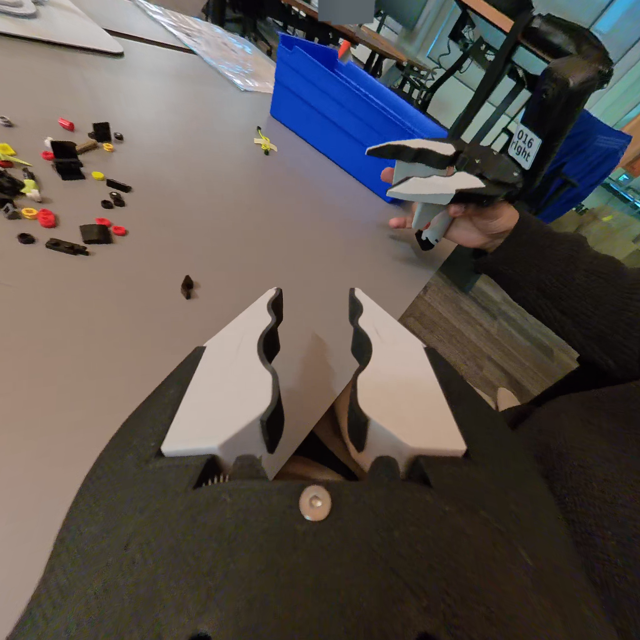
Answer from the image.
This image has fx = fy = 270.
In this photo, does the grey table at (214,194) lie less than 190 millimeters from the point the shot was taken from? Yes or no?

No

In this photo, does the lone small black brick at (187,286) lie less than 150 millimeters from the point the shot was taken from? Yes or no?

No

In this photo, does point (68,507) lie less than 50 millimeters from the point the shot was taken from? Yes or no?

No

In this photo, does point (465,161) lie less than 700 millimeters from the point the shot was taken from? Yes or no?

Yes

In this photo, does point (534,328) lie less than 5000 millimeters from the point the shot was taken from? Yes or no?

Yes

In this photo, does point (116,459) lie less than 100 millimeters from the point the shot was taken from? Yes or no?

Yes

